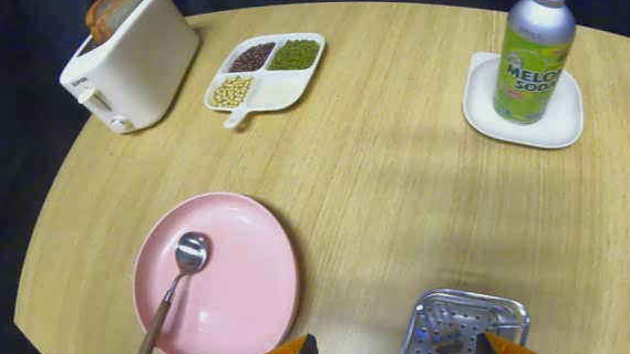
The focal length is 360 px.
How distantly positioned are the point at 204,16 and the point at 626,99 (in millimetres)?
774

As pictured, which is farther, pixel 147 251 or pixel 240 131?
pixel 240 131

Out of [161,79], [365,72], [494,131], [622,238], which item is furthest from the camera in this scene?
[161,79]

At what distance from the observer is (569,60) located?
35.5 cm

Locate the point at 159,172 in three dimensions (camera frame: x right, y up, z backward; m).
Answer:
(-0.219, 0.011, -0.477)

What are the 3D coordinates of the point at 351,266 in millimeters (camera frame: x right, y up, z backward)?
(32, -96, -330)

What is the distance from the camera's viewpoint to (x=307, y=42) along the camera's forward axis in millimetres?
495

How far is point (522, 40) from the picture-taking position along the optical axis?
24.2 cm

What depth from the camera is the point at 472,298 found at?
0.251 m

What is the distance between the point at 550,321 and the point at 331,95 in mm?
375

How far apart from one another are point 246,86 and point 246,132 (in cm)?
8.0

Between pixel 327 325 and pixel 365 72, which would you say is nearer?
pixel 327 325

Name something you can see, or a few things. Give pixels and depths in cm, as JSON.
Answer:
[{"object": "small white tray", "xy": [560, 125], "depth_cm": 31.8}]

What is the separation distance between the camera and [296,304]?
1.012 feet

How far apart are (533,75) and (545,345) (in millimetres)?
276

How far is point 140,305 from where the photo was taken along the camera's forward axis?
0.356 m

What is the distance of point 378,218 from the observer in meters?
0.344

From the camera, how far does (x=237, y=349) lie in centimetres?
31.4
